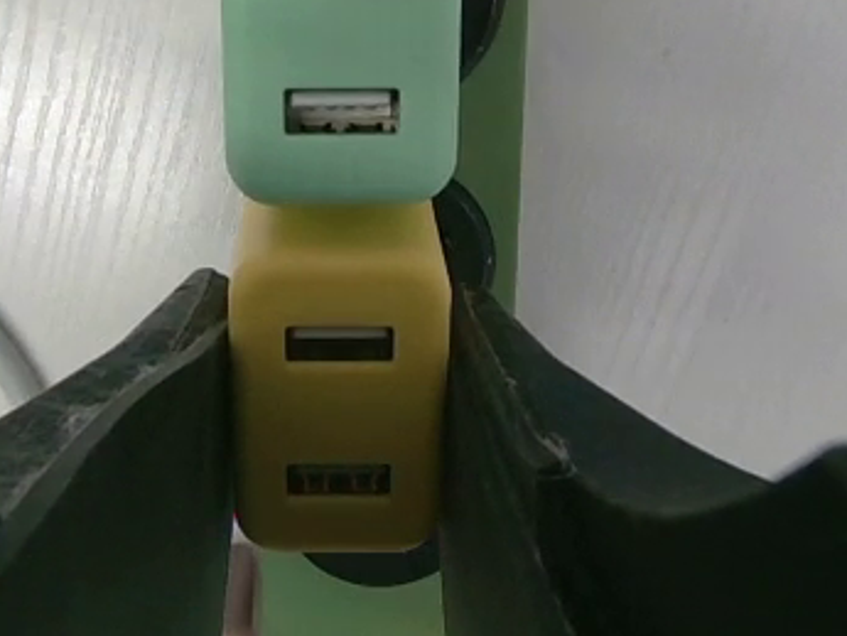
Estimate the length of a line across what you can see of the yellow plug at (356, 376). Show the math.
Physical size ≈ 2.4 cm
Edge pixels: (234, 376), (445, 376)
Apparent size = 445 - 234 = 211 px
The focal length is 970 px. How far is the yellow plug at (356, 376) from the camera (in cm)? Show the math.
Depth = focal length × physical size / apparent size = 970 × 2.4 / 211 = 11.0 cm
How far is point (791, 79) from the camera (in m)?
0.188
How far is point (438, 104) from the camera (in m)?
0.105
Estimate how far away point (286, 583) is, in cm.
17.9
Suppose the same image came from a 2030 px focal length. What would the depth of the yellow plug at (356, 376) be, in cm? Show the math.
Depth = focal length × physical size / apparent size = 2030 × 2.4 / 211 = 23.1 cm
